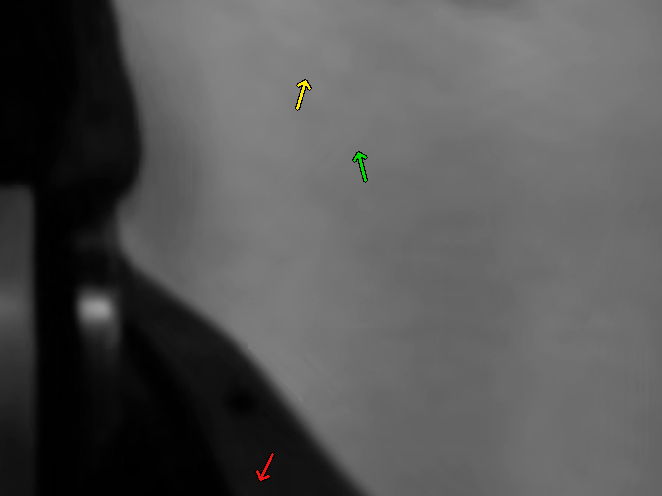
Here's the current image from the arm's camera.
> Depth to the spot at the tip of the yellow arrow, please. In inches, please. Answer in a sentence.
The camera depth at the spot at the tip of the yellow arrow is 5.2 inches.
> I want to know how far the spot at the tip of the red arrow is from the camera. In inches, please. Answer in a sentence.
The distance between the lens and the spot at the tip of the red arrow is 3.0 inches.
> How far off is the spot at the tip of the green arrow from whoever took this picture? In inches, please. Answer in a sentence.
The range from the camera to the spot at the tip of the green arrow is 5.2 inches.
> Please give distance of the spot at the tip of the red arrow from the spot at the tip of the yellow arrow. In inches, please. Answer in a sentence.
distance from the spot at the tip of the red arrow to the spot at the tip of the yellow arrow is roughly 2.7 inches
